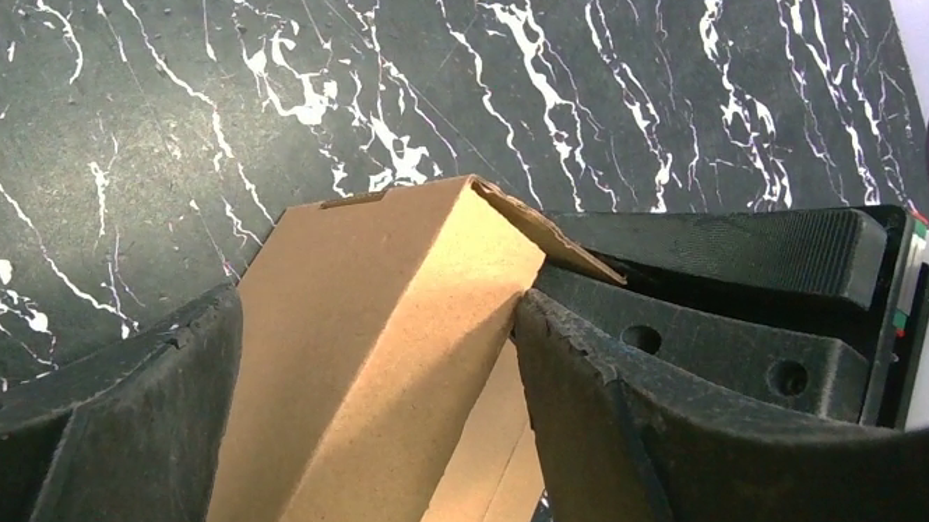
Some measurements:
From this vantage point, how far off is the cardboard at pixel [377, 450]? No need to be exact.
It's 5 inches away.
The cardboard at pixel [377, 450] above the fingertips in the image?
No.
